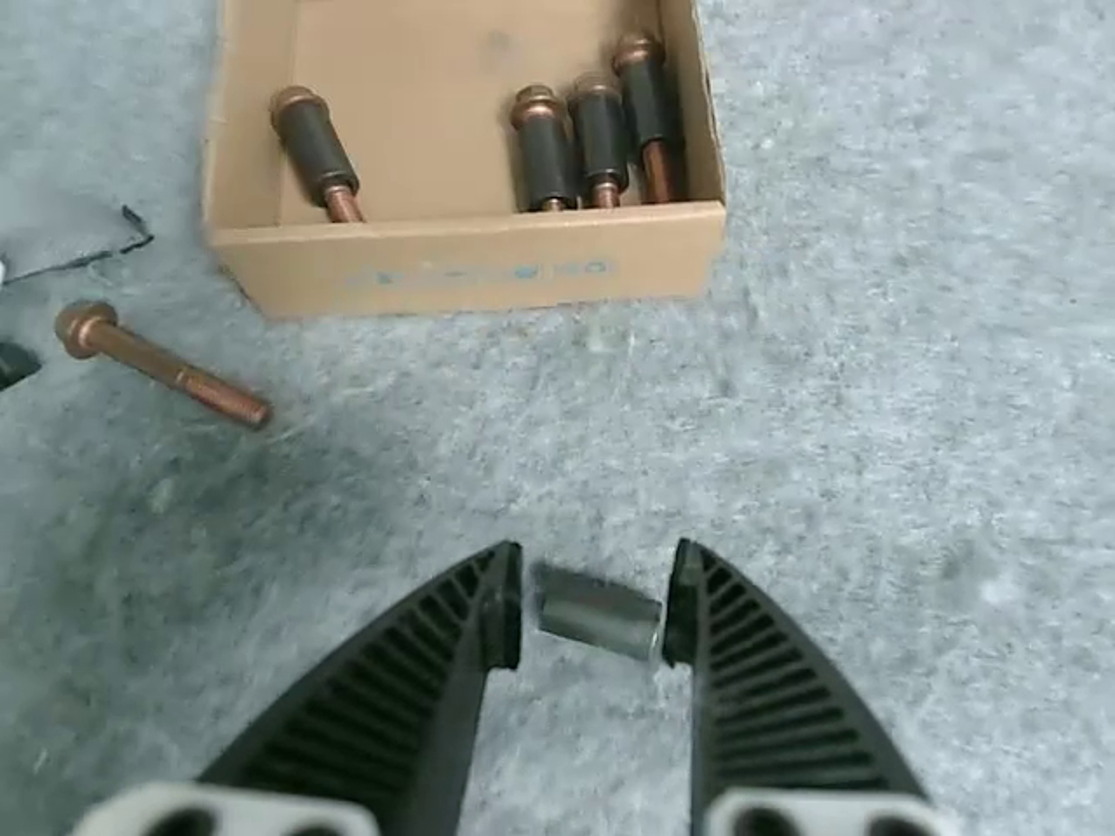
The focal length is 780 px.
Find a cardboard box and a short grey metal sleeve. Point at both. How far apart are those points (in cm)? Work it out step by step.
Cardboard box: at (420, 77), depth ≈ 30.7 cm
Short grey metal sleeve: at (582, 608), depth ≈ 22.7 cm
Offset across the image ≈ 19.8 cm
Depth offset = 30.7 − 22.7 = 8.0 cm
Distance = √(offset across the image² + depth offset²) = √(19.8² + 8.0²) = 21.4 cm
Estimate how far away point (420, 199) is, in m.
0.288
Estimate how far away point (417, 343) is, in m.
0.271
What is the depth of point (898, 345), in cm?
27.1
